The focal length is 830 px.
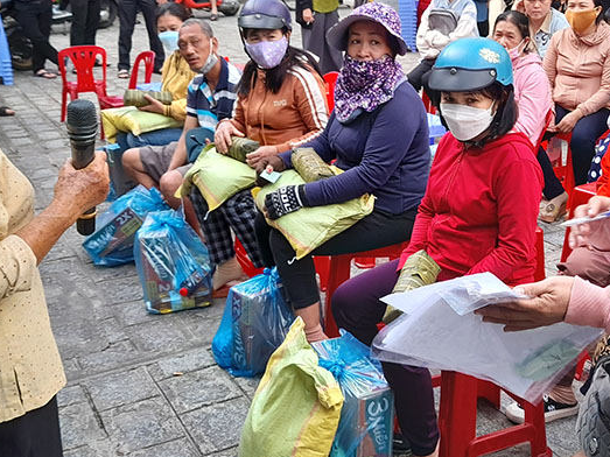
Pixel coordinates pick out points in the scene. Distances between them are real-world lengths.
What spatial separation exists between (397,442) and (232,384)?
93 centimetres

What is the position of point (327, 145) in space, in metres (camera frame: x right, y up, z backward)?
(0.11, 0.40, -3.94)

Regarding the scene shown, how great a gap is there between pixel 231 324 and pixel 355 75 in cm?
127

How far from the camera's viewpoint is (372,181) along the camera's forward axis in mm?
3559

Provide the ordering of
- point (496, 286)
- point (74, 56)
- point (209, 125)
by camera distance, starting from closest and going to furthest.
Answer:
1. point (496, 286)
2. point (209, 125)
3. point (74, 56)

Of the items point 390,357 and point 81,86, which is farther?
point 81,86

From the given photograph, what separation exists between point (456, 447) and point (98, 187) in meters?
1.71

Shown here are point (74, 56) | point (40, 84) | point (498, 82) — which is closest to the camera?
point (498, 82)

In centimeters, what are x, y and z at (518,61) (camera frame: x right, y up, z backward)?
(133, 104, -506)

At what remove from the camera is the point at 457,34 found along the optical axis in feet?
20.6

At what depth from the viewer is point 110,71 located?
34.1 feet

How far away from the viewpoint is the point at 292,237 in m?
3.56

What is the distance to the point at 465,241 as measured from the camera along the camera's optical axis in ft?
9.62

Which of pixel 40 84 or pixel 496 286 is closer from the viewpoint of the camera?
pixel 496 286

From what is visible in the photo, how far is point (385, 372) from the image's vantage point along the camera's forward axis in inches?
114

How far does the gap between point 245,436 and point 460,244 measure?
1.01 meters

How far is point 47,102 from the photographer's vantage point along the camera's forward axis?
897cm

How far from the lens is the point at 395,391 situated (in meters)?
2.89

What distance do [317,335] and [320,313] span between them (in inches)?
4.2

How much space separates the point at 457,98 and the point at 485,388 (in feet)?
4.32

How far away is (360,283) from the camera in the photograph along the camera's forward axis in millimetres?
3167

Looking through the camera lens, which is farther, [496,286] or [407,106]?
[407,106]

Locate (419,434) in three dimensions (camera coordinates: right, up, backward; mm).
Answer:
(404, -723, -2929)
